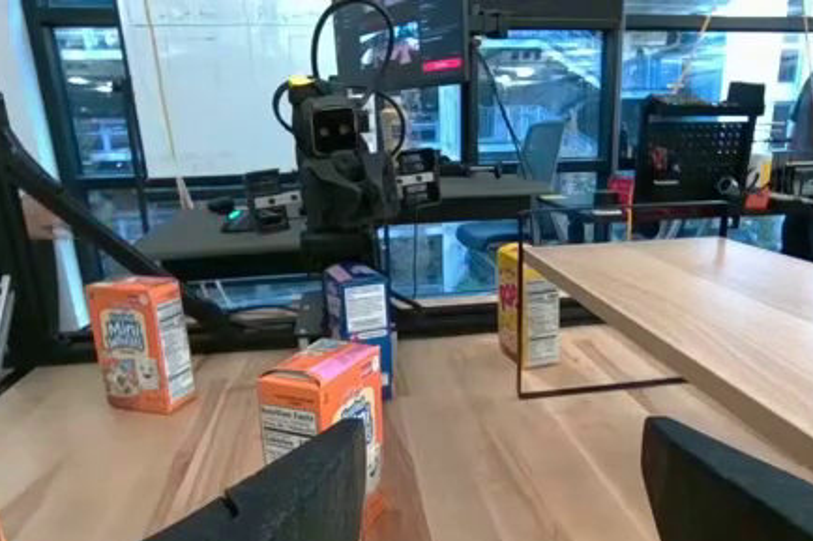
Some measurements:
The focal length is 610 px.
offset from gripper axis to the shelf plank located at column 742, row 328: right by 14.2 centimetres and down by 5.2 centimetres
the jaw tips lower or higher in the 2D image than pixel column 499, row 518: higher
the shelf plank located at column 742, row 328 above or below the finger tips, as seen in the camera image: above
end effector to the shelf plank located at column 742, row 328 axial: 20.7 centimetres
